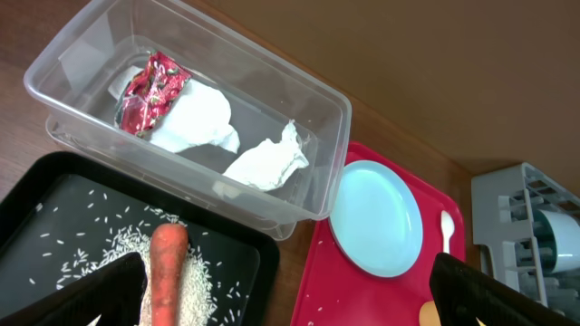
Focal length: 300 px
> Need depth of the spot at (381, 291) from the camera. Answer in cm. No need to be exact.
44
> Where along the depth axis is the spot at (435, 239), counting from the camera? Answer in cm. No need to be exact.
52
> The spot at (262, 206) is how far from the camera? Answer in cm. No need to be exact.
33
